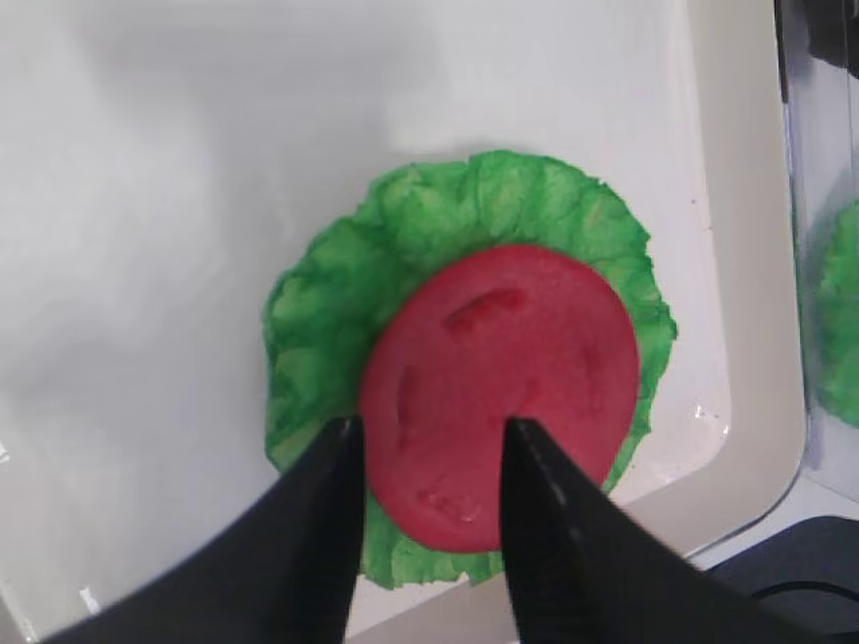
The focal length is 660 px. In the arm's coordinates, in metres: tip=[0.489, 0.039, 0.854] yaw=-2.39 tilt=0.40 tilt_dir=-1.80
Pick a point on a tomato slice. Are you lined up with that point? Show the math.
Tomato slice: at (516, 361)
Going straight down, the gripper lands at: (378, 385)
Gap right in the picture ≈ 0.034 m
Gap up in the picture ≈ 0.004 m
Picture right, in the arm's axes = (cos(yaw), sin(yaw)) = (cos(-2.39), sin(-2.39)) = (-0.731, -0.683)
Picture up, in the arm's axes = (-sin(yaw), cos(yaw)) = (0.683, -0.731)
Move = gap right · picture right + gap up · picture up = 0.034 · (-0.731, -0.683) + 0.004 · (0.683, -0.731) = (-0.022, -0.026) m
Target = tip + move = (0.489, 0.039) + (-0.022, -0.026) = (0.467, 0.013) m
Distance to move = √((-0.022)² + (-0.026)²) = 0.034 m
Lined up (within 0.02 m)? 0.034 ≥ 0.02, so no
